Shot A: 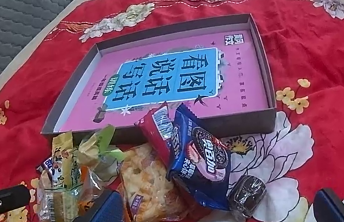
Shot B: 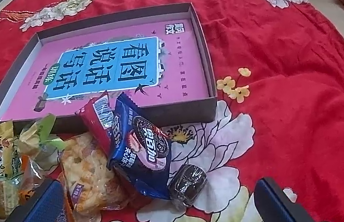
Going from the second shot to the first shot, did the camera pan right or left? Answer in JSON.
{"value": "left"}
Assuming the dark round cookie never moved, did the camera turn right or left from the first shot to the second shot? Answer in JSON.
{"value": "right"}
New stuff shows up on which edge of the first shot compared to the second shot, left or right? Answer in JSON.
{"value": "left"}
